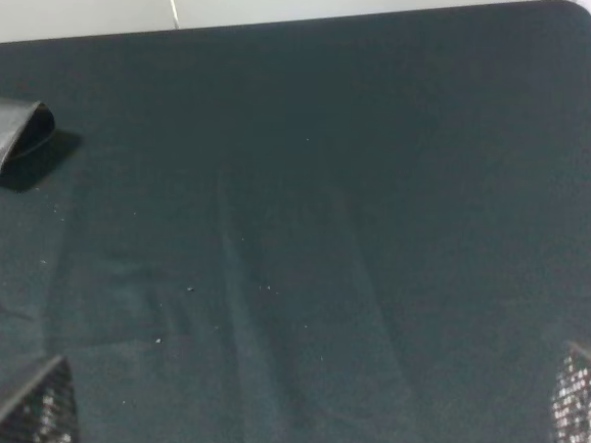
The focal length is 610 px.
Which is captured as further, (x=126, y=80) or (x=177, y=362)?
(x=126, y=80)

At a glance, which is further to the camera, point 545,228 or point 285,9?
point 285,9

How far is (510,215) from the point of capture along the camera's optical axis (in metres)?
0.477

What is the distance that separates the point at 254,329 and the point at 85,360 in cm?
11.2

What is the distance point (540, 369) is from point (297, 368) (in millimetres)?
151

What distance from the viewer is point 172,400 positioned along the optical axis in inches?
15.03

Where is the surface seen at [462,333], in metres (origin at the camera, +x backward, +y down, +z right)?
(-0.408, 0.073, 0.109)

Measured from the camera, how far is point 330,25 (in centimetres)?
67.7

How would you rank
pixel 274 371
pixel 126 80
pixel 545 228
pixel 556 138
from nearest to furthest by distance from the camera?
pixel 274 371, pixel 545 228, pixel 556 138, pixel 126 80

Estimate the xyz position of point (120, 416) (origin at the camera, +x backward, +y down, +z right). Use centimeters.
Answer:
(-37.6, 11.9, -10.7)

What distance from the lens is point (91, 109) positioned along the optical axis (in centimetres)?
58.8

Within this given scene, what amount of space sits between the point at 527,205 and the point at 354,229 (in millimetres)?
135

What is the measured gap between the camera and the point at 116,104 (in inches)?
23.32

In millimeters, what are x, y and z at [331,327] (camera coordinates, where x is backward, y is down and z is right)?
(-413, 71, 24)

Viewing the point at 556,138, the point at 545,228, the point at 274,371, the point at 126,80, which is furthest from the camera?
the point at 126,80

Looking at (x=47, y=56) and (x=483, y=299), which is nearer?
(x=483, y=299)

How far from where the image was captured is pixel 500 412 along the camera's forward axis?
1.218 ft

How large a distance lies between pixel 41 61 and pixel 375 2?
1.199ft

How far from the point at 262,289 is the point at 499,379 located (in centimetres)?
16.5

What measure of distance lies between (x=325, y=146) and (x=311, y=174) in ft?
0.124

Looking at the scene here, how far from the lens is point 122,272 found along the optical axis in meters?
0.451

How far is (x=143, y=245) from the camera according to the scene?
0.468m

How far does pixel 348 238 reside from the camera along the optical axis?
46.6 cm
